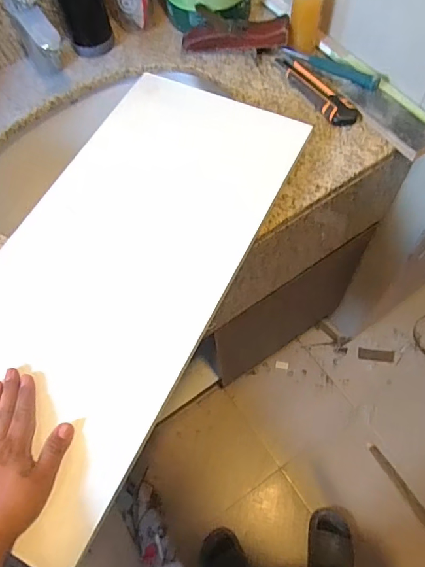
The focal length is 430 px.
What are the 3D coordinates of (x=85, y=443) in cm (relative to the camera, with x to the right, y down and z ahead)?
(-14.0, 17.7, 47.9)

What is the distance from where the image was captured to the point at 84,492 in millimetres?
460

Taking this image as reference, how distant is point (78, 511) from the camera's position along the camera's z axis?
17.78 inches

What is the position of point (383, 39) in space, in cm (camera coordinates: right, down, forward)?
(27.5, -39.2, 68.9)

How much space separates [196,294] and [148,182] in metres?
0.210

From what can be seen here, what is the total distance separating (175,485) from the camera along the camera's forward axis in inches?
51.55

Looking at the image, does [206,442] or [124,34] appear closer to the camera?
[124,34]

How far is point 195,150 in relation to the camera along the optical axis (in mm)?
693

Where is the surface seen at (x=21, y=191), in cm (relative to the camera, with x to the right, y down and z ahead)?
(-32.5, -15.7, 73.3)

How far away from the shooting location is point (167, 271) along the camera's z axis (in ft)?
1.899

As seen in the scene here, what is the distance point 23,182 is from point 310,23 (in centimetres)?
56.3

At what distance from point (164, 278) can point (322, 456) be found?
1013 mm

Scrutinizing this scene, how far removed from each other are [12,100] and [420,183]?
2.501ft

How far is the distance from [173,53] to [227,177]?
333 mm

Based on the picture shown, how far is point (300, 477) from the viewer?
1.332m

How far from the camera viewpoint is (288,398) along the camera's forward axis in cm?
141.0

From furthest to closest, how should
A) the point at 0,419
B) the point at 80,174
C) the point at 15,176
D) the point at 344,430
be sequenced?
the point at 344,430, the point at 15,176, the point at 80,174, the point at 0,419

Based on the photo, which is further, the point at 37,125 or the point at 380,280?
the point at 380,280

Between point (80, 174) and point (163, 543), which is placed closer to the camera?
point (80, 174)

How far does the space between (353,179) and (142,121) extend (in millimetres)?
353

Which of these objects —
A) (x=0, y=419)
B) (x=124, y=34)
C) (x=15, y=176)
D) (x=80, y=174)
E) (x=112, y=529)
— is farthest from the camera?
(x=112, y=529)

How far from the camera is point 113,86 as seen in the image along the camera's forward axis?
0.804 metres

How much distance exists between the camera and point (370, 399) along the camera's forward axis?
1377mm
